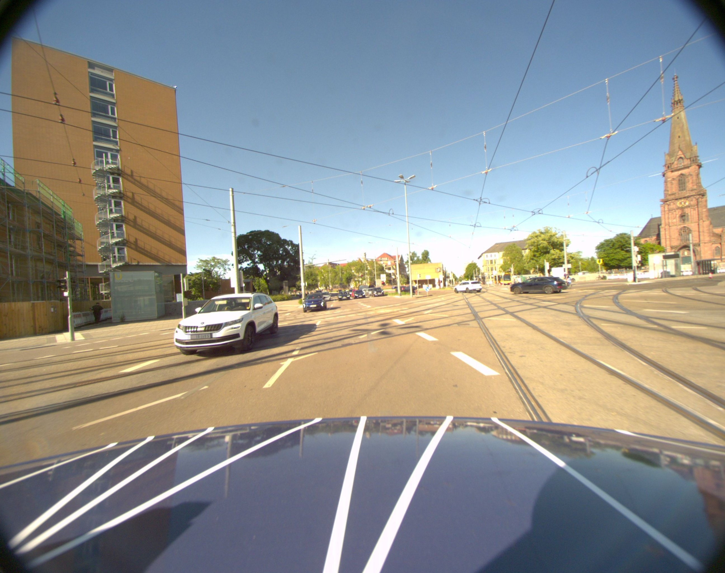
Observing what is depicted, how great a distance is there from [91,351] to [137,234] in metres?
41.7

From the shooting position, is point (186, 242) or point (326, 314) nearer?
point (326, 314)

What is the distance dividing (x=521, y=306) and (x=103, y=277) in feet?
198

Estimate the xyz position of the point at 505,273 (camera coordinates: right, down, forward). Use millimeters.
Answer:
(36647, -4110, 65712)

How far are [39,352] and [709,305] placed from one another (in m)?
29.7

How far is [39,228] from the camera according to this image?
23.2m

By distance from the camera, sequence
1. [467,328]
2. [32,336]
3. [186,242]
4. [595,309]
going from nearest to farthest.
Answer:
[467,328], [595,309], [32,336], [186,242]

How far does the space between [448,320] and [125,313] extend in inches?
991

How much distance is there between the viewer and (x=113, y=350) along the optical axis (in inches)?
371

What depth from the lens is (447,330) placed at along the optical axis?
31.1 ft

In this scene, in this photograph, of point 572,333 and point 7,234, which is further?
point 7,234

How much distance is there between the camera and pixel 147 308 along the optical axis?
2159cm

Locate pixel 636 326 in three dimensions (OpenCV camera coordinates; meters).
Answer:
(8.90, 1.20, 8.31)

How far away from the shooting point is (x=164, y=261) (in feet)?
139

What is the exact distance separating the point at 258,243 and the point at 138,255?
34188 millimetres

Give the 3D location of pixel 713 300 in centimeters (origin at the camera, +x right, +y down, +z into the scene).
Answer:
(1857, 57, 1353)

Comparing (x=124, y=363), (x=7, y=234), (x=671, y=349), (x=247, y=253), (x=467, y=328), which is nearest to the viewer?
(x=671, y=349)

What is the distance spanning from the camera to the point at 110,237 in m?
38.7

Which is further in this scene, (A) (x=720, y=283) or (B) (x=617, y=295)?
(A) (x=720, y=283)

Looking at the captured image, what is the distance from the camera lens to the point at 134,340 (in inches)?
485

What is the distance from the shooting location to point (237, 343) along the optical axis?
668 cm

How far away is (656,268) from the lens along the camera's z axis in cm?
4338

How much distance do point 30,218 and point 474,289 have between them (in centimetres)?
4434
